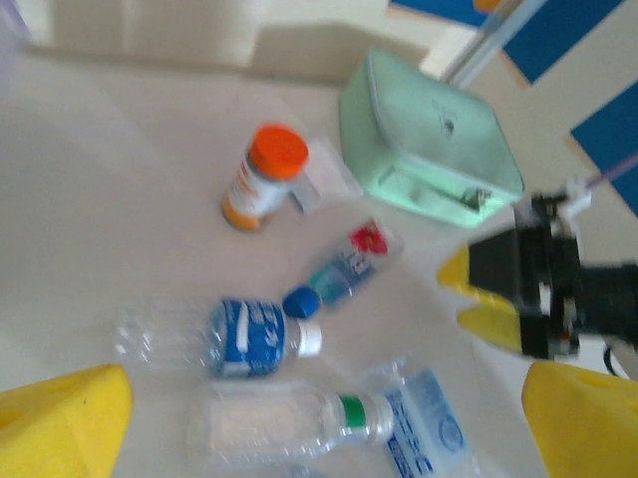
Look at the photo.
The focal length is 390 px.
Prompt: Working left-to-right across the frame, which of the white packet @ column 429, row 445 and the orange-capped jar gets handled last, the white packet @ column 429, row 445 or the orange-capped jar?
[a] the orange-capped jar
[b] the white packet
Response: b

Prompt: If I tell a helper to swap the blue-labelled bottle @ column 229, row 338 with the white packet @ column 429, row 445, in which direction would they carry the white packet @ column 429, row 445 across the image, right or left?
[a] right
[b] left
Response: b

